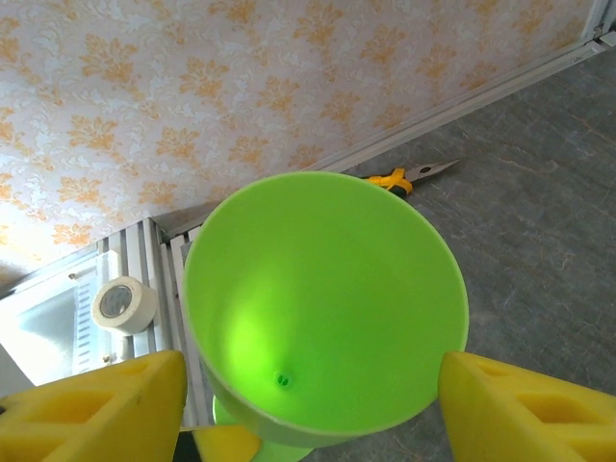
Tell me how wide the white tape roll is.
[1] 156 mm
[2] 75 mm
2
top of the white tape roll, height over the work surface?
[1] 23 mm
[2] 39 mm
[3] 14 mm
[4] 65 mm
2
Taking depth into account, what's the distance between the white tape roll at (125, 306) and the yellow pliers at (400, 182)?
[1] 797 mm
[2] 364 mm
2
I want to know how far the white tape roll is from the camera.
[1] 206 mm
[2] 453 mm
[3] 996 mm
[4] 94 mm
2
